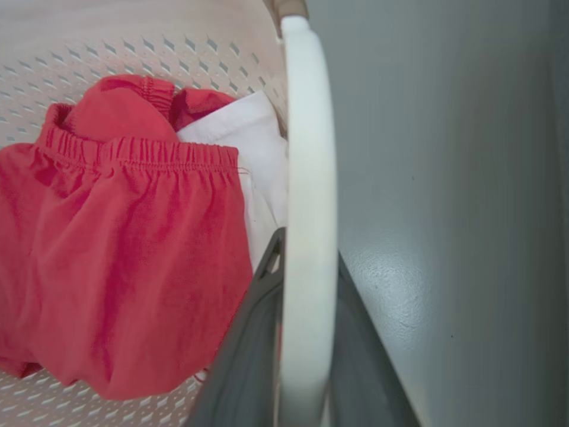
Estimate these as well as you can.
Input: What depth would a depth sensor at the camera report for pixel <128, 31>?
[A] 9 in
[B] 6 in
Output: B
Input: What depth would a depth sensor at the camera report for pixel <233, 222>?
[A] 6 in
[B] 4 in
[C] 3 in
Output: A
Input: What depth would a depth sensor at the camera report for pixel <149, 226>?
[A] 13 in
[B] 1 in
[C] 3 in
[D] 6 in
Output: D
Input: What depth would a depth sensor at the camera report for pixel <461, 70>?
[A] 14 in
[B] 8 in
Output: B
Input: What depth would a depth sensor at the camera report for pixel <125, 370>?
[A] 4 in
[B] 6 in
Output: B
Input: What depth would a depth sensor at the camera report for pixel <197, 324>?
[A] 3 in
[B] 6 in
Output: B
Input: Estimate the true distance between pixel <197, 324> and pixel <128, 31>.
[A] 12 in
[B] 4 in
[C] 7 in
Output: C
